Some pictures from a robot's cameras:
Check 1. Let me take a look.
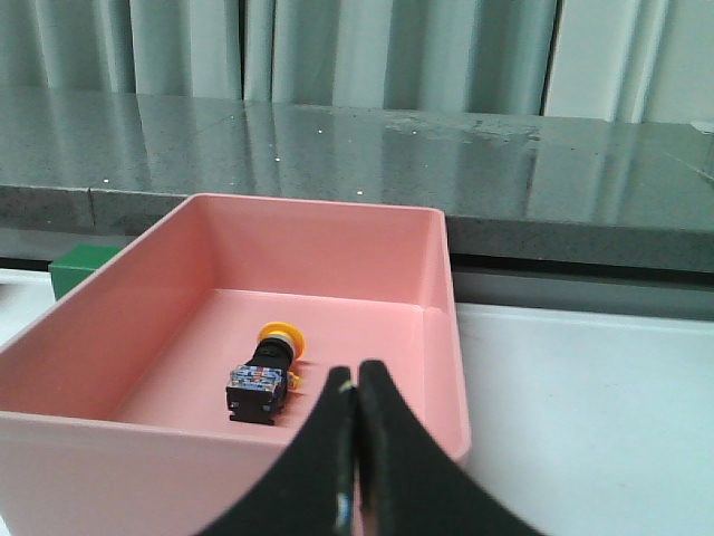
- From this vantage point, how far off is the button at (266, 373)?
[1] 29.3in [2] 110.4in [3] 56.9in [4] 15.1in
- [4] 15.1in
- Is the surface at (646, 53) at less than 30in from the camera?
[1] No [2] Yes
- [1] No
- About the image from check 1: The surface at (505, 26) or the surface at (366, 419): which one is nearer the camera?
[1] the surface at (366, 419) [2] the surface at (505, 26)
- [1] the surface at (366, 419)
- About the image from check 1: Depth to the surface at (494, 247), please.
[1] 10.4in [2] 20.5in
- [2] 20.5in
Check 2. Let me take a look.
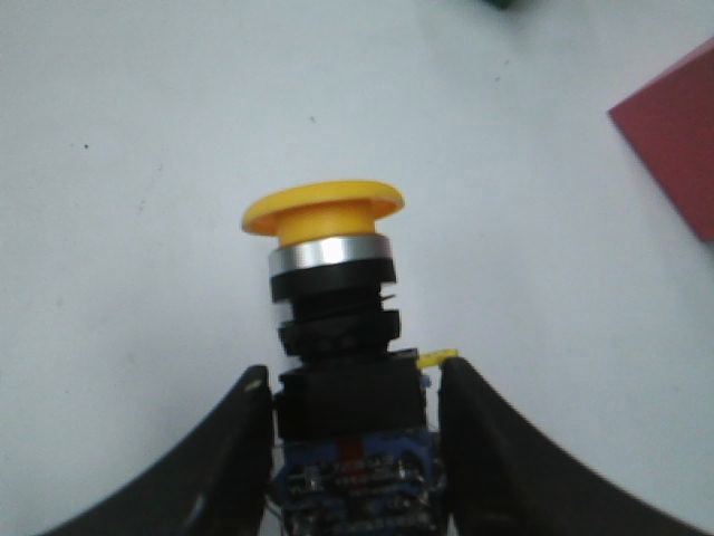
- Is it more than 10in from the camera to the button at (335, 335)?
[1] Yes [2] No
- [2] No
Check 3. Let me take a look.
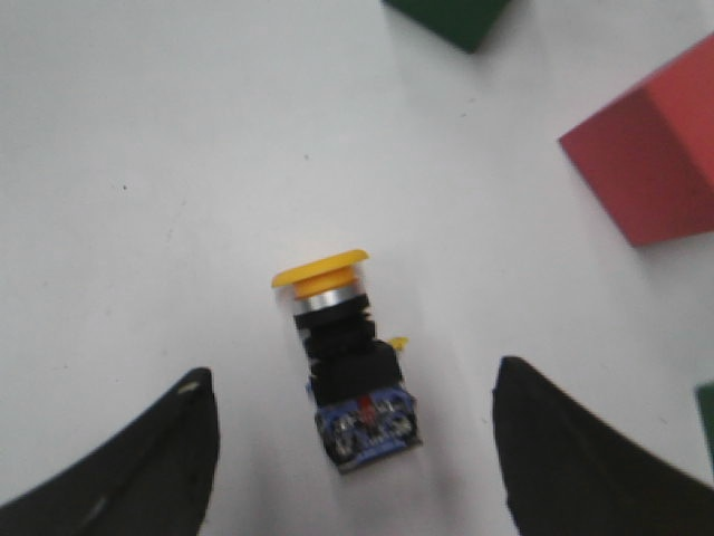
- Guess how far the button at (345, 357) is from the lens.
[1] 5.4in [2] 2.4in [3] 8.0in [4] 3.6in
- [3] 8.0in
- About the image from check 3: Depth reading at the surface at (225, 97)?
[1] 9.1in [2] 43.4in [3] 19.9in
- [1] 9.1in
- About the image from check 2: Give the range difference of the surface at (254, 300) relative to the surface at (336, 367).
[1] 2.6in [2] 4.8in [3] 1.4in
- [1] 2.6in
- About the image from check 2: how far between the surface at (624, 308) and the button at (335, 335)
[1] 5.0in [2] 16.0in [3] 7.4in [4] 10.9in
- [1] 5.0in
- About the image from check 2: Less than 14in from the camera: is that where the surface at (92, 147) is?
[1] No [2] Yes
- [2] Yes
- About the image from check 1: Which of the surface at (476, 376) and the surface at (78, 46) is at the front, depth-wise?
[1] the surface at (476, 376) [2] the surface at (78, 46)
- [1] the surface at (476, 376)
